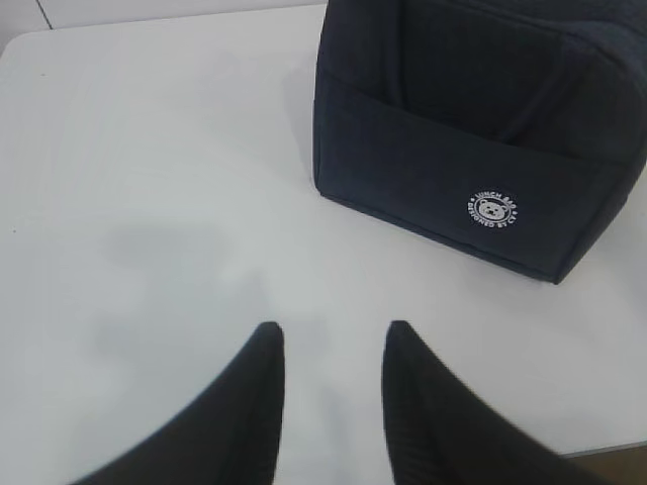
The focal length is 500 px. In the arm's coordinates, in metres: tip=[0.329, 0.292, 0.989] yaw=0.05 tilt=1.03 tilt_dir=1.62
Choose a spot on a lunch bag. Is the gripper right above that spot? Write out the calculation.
Lunch bag: pixel (485, 121)
Where the gripper would land: below the image
Gap right in the image: about 0.091 m
Gap up in the image: about 0.180 m
Image right, in the arm's axes = (cos(yaw), sin(yaw)) = (cos(0.05), sin(0.05)) = (0.999, 0.050)
Image up, in the arm's axes = (-sin(yaw), cos(yaw)) = (-0.050, 0.999)
Move = gap right * image right + gap up * image up = 0.091 * (0.999, 0.050) + 0.180 * (-0.050, 0.999) = (0.082, 0.184) m
Goal = tip + move = (0.329, 0.292) + (0.082, 0.184) = (0.411, 0.476) m
Length of the move = sqrt(0.082^2 + 0.184^2) = 0.201 m
Lined up (within 0.02 m)? 0.201 >= 0.02, so no
